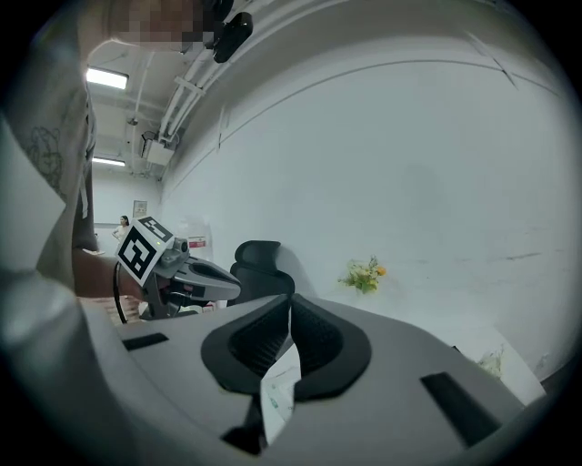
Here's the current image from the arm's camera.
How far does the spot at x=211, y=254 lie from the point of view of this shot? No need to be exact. 121 centimetres
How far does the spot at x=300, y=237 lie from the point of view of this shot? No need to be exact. 70 centimetres
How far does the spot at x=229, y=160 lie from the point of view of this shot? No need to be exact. 105 centimetres
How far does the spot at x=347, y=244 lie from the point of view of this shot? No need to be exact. 58 centimetres
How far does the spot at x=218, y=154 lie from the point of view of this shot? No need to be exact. 117 centimetres
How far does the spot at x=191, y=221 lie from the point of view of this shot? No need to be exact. 109 centimetres
